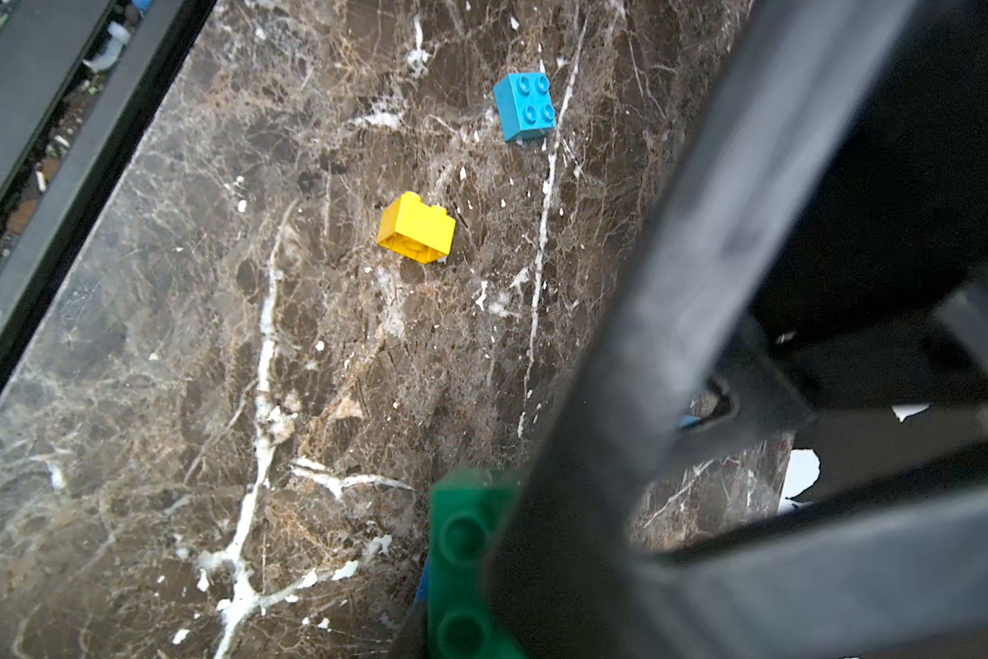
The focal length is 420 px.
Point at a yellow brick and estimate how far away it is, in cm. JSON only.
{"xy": [414, 226], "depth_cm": 22.2}
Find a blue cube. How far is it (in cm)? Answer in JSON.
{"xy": [522, 90], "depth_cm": 26.8}
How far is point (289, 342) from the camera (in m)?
0.220
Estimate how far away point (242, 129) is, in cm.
20.3
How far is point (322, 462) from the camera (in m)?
0.233
